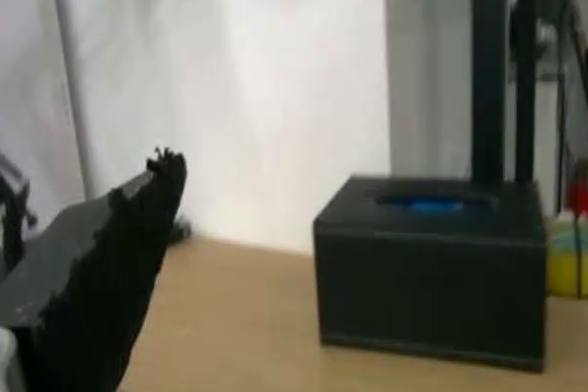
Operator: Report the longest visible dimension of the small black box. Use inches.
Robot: 7.8
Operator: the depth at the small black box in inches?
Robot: 16.4
